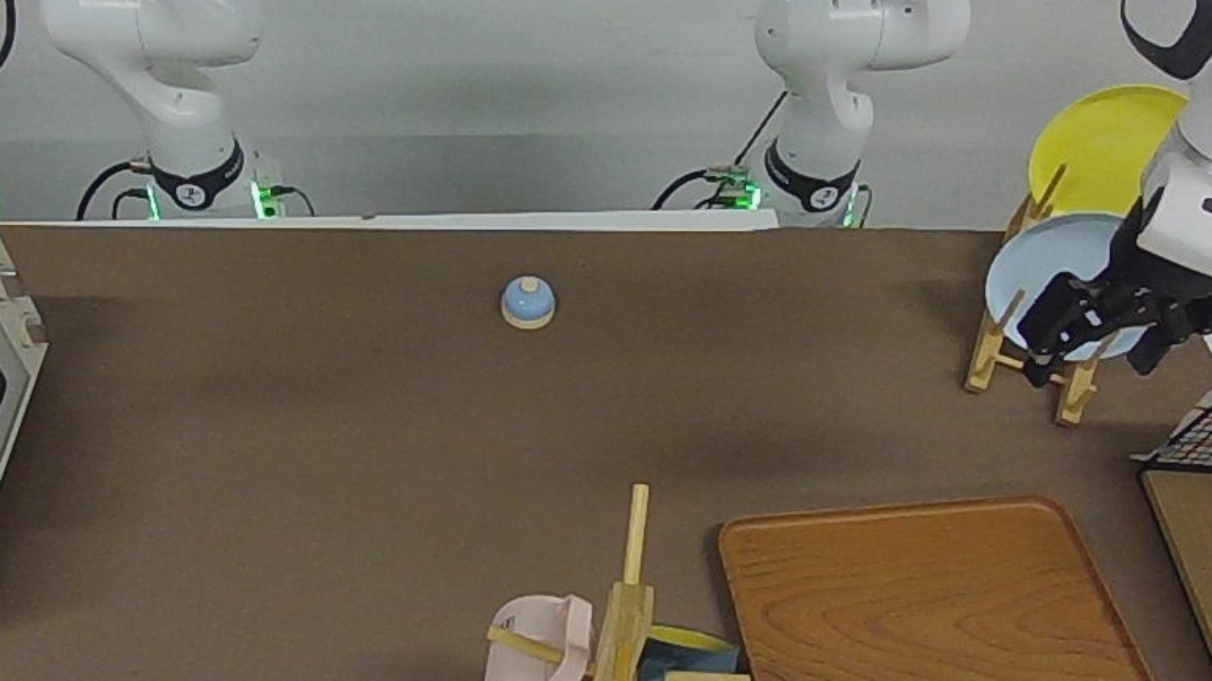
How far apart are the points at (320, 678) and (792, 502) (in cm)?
50.9
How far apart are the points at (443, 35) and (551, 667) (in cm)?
133.3
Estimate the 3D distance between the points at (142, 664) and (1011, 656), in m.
0.82
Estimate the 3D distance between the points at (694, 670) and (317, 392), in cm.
57.9
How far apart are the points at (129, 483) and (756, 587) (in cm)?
65.0
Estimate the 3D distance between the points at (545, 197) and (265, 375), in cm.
107.7
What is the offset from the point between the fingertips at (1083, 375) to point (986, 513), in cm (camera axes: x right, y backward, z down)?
4.8, -24.9, 13.3
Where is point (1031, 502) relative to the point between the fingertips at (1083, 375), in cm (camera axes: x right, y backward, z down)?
10.0, -25.6, 12.2
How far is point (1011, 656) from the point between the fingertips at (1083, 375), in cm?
30.6
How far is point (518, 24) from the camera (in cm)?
169.6
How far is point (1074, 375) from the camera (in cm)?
109.6
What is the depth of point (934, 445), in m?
1.05
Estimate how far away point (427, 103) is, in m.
1.83
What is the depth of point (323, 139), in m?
1.87
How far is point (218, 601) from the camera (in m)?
0.94
